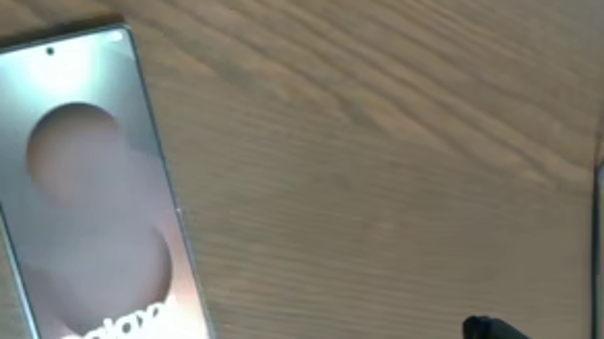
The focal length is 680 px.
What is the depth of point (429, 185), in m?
0.413
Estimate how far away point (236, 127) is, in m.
0.342
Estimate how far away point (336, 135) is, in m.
0.376
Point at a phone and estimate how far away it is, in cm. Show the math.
Pixel: (56, 100)
Opposite edges: (6, 246), (174, 200)
Span in the image = √((174 − 6)² + (246 − 200)²) = 174 px
Actual span ≈ 7.5 cm
Depth = focal length × actual span / span in the image = 680 × 7.5 / 174 = 29.3 cm
